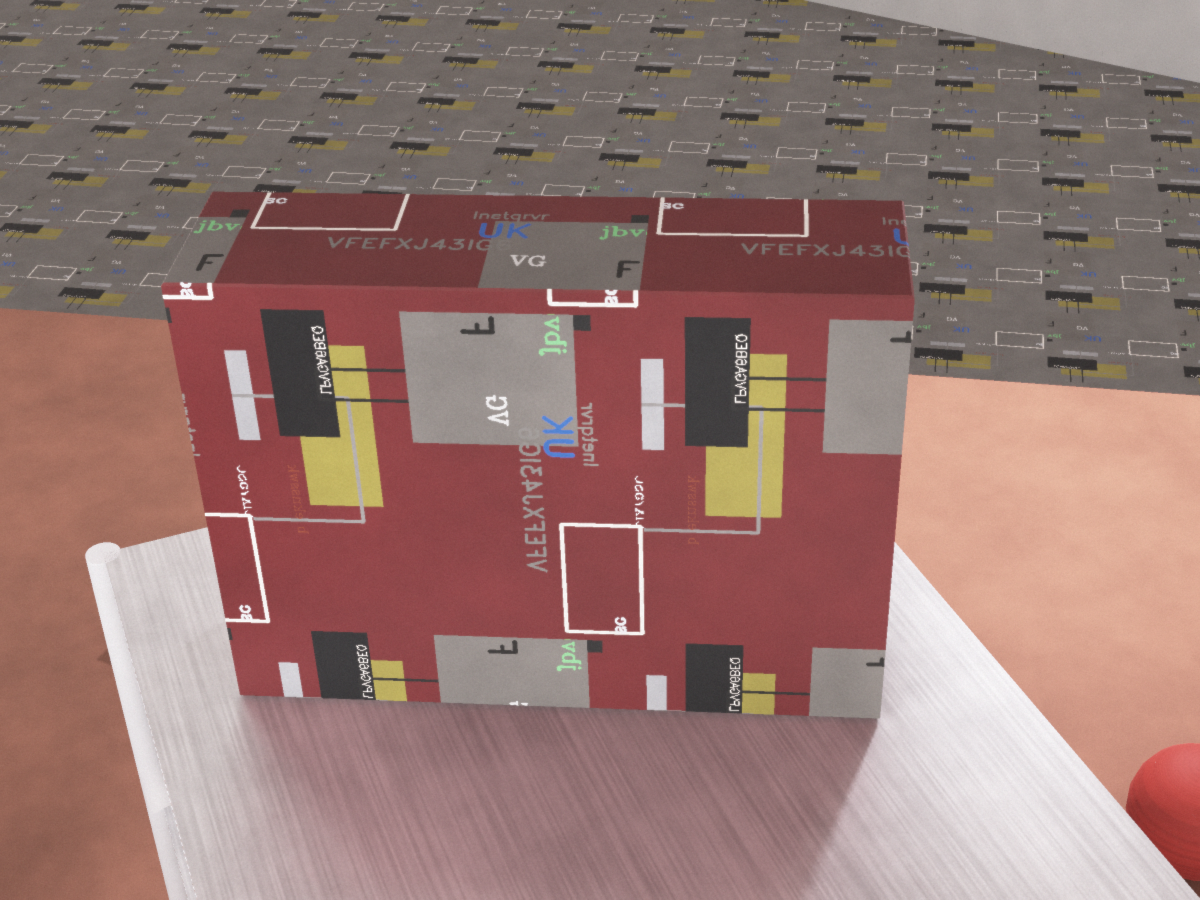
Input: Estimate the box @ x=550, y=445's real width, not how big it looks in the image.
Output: The span of the box @ x=550, y=445 from edge to edge is 23.1 cm.
